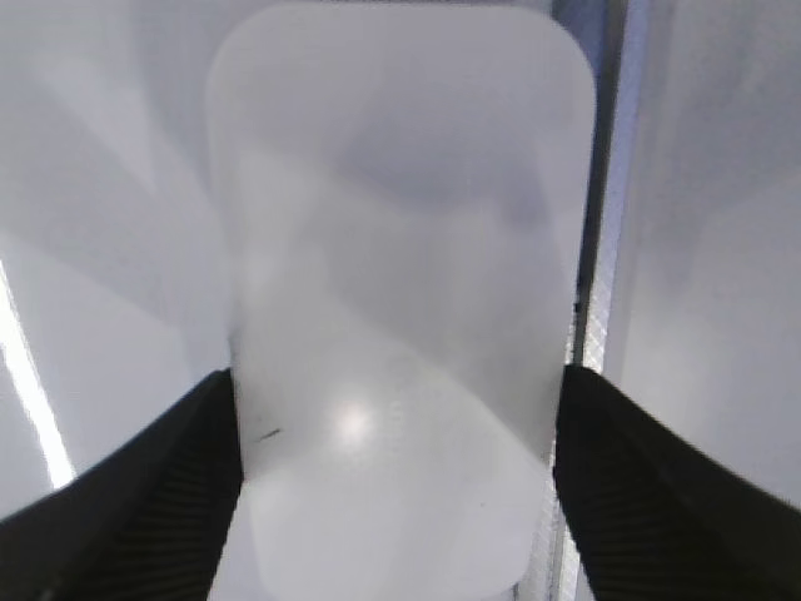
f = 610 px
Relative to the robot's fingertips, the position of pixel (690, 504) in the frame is lower.
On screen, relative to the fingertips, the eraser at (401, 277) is higher.
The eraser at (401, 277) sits 0.032 m from the gripper's fingertips.
